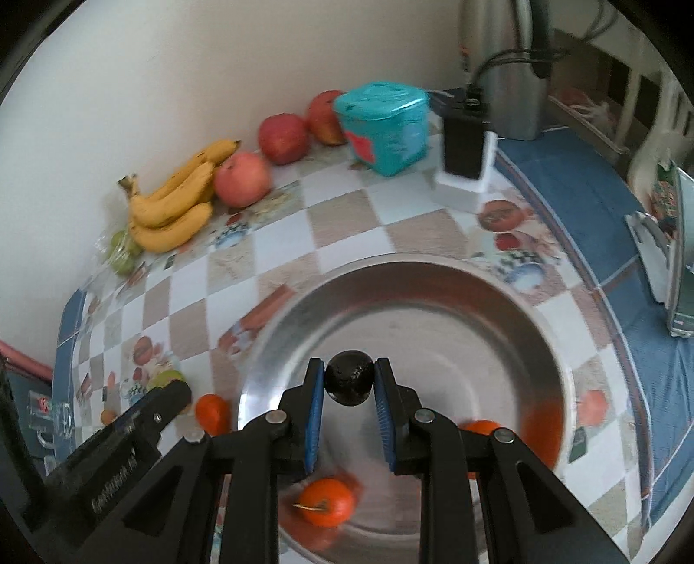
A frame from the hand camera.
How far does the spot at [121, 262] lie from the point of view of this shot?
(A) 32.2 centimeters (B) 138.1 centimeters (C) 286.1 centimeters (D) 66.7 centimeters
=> A
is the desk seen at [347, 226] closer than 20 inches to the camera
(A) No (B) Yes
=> B
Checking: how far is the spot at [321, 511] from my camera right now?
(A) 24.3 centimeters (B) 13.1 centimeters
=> B
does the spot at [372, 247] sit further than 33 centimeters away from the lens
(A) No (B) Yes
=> A
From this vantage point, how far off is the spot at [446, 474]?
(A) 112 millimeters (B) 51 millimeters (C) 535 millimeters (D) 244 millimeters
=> B
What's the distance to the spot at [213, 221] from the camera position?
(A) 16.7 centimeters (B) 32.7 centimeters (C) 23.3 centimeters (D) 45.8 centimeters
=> B
